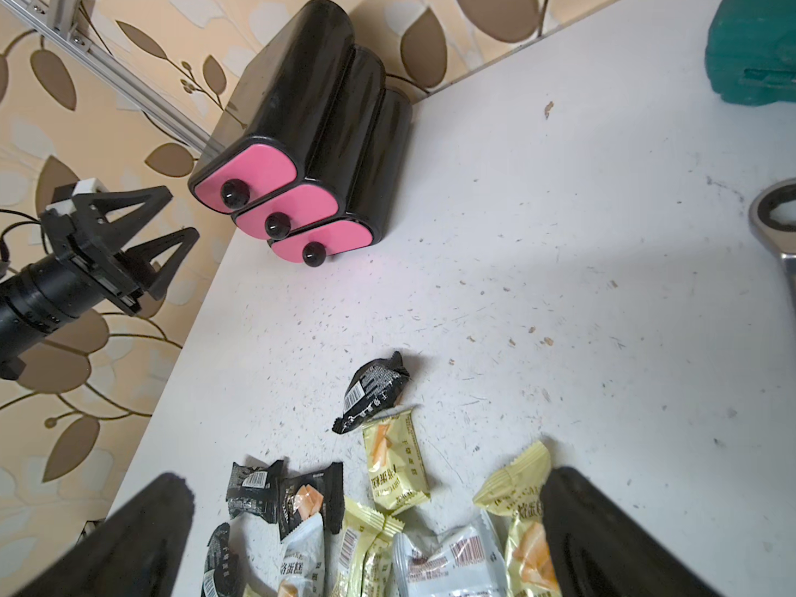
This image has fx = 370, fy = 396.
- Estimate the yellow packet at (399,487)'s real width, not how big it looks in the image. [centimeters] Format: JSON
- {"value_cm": 4.2}
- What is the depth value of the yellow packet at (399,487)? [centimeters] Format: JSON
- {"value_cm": 27.1}
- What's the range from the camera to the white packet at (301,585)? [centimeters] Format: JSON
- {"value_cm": 28.3}
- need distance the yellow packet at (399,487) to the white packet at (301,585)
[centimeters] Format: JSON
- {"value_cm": 10.8}
